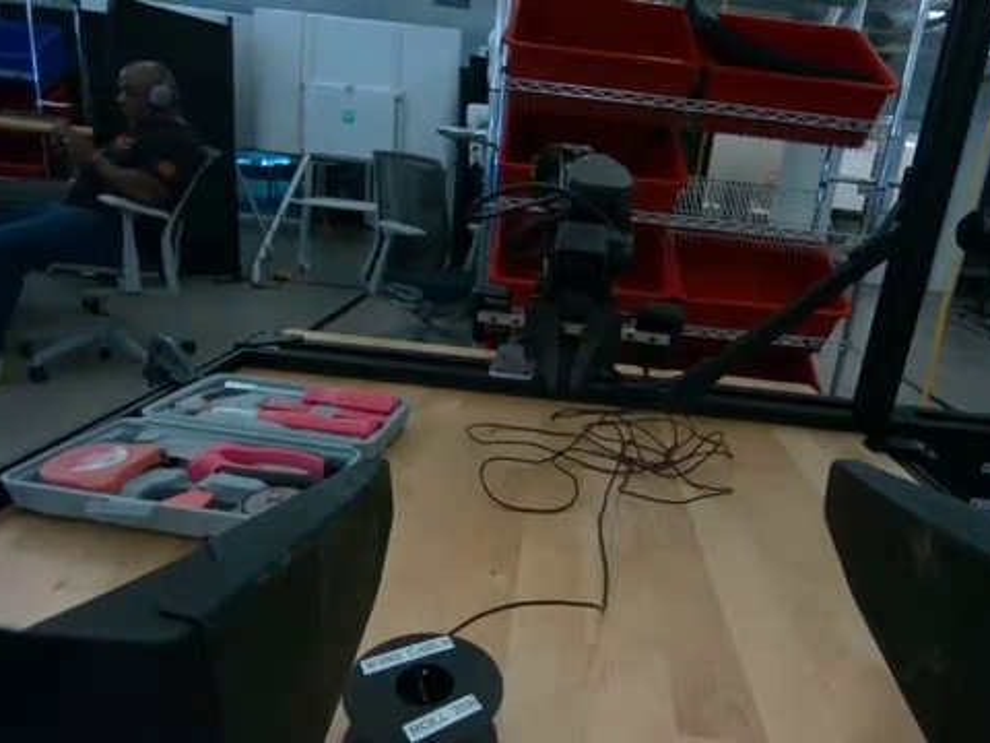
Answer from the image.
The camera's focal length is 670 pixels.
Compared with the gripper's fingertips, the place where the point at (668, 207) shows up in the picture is higher.
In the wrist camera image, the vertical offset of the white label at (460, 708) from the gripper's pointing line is 7 inches down.
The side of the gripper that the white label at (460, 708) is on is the left.
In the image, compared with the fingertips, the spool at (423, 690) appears lower.
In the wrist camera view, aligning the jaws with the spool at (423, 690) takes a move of 3 inches left and 7 inches down.
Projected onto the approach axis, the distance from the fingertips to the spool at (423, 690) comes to 5 inches.
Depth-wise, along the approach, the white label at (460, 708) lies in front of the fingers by 5 inches.
